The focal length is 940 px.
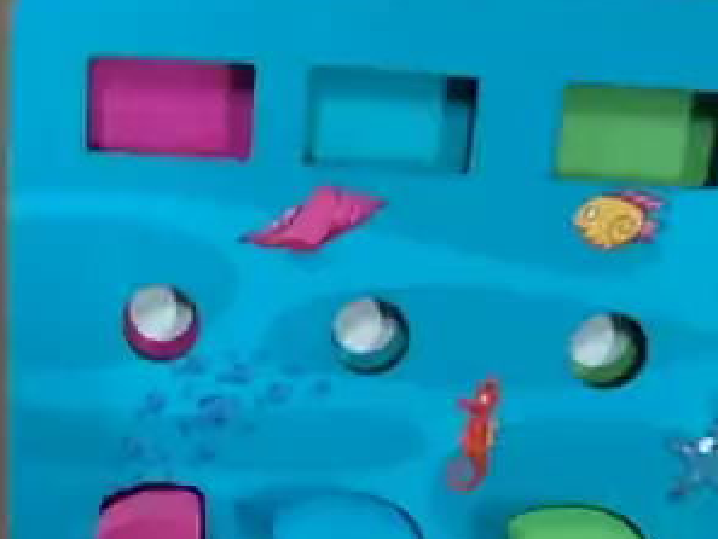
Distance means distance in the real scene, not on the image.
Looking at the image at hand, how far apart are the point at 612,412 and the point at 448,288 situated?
1.37 inches

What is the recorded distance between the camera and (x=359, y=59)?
14.8 cm

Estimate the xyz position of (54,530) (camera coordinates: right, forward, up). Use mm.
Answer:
(-52, 152, -45)

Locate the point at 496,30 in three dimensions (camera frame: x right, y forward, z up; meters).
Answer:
(0.020, 0.150, 0.036)

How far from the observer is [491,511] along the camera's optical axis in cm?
16.1

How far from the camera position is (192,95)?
14.8cm

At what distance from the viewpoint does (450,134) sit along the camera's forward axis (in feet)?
0.51

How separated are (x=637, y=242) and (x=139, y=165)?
8.0cm

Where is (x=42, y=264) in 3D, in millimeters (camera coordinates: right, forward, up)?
(-51, 147, 1)

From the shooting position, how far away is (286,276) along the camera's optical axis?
15.1 centimetres

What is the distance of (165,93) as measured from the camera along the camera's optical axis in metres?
0.15

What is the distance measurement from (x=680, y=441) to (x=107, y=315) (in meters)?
0.10

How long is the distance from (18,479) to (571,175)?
4.07 inches

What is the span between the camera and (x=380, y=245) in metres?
0.15

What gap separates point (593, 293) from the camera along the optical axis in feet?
0.52

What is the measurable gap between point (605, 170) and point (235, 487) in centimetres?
7.8

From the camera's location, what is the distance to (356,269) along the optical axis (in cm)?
15.2

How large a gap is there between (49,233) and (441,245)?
62mm
